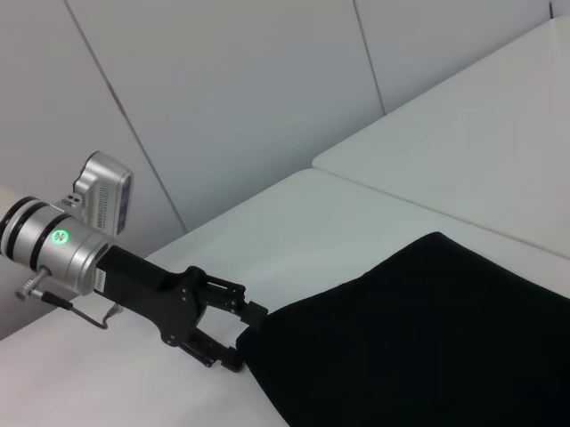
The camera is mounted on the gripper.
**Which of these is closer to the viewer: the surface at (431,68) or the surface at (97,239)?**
the surface at (97,239)

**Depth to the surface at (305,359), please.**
45.9 centimetres

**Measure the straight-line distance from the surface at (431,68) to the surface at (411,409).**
70.4 centimetres

